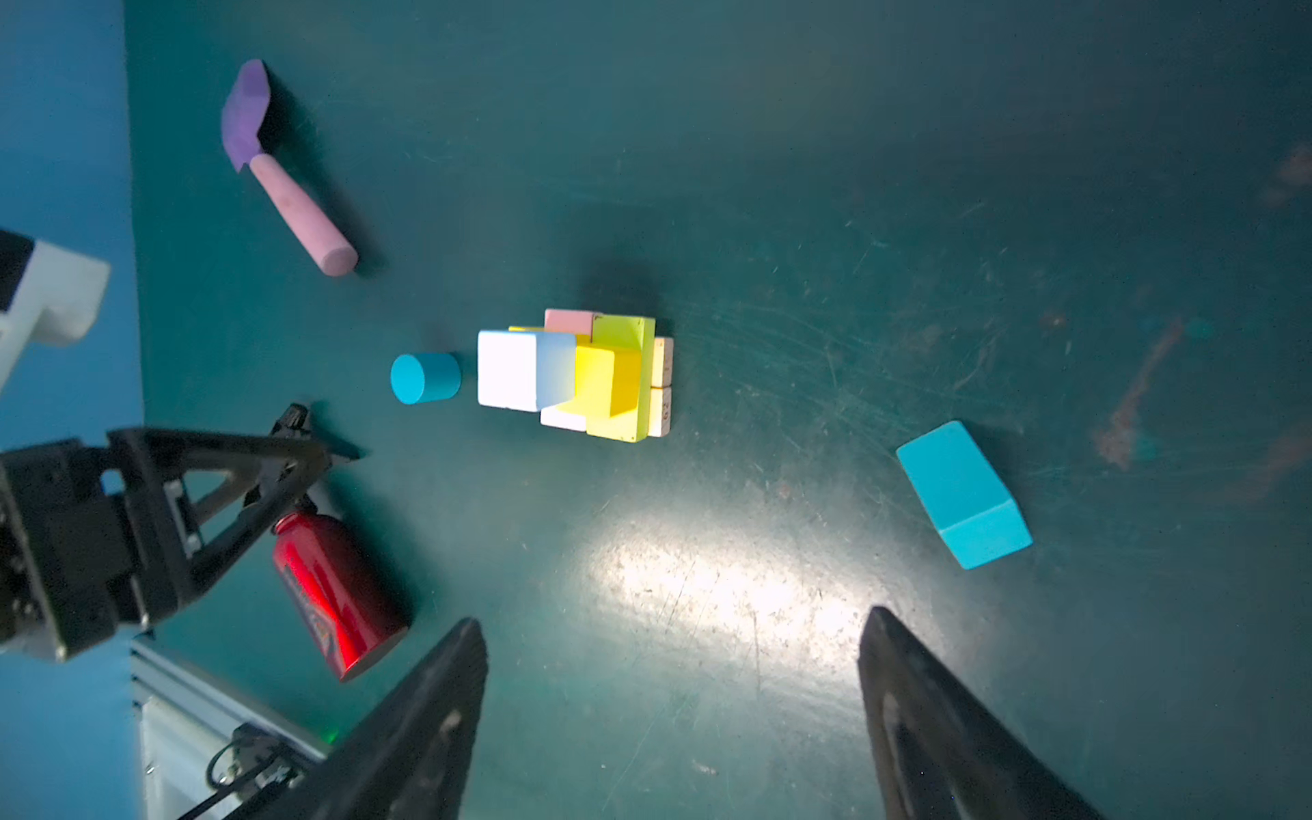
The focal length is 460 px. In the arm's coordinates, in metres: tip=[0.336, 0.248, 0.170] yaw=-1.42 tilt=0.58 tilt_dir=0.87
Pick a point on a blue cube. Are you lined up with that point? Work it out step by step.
Blue cube: pixel (967, 502)
Spot straight below the gripper: (775, 465)
Error right in the picture ≈ 0.079 m
Error up in the picture ≈ -0.003 m
Picture right, in the arm's axes = (cos(yaw), sin(yaw)) = (cos(-1.42), sin(-1.42)) = (0.150, -0.989)
Picture up, in the arm's axes = (-sin(yaw), cos(yaw)) = (0.989, 0.150)
Move = error right × picture right + error up × picture up = 0.079 × (0.150, -0.989) + (-0.003) × (0.989, 0.150) = (0.009, -0.079) m
Goal = tip + move = (0.336, 0.248) + (0.009, -0.079) = (0.345, 0.169) m
Distance to move = √(0.009² + (-0.079)²) = 0.080 m
Lined up (within 0.02 m)? 0.080 ≥ 0.02, so no
